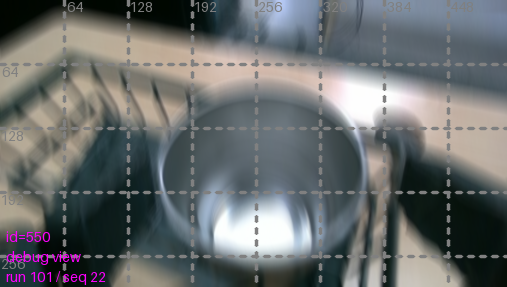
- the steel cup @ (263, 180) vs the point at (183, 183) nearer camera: The point at (183, 183).
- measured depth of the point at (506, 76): 53.6 in.
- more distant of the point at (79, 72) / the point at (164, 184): The point at (79, 72).
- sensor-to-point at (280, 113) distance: 5.1 in.
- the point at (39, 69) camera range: 13.8 in.
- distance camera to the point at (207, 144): 5.2 in.
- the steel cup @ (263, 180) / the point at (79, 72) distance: 12.9 in.
